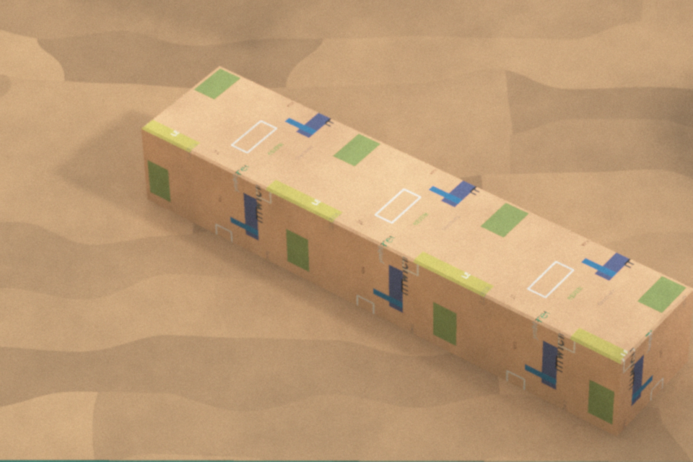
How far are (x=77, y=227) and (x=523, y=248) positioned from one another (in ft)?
0.55

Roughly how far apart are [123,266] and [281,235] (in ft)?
0.19

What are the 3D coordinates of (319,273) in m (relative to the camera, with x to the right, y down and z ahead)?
(-0.009, 0.015, 0.980)

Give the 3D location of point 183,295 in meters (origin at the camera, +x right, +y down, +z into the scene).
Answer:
(-0.057, 0.022, 0.983)

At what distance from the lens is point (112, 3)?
3.638ft

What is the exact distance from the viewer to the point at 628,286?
0.93 m

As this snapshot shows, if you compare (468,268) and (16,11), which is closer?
(468,268)

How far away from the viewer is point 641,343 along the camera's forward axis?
912 millimetres

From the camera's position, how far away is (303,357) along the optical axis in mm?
958

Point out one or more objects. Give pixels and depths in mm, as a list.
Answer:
- box (421, 248): 947 mm

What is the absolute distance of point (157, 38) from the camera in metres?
1.09

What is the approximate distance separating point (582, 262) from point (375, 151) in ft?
0.30

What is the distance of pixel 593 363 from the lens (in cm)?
91.3

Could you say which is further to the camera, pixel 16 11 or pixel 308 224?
pixel 16 11

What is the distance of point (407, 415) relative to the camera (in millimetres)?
937

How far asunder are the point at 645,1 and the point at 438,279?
0.21m

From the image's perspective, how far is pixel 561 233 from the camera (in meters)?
0.95
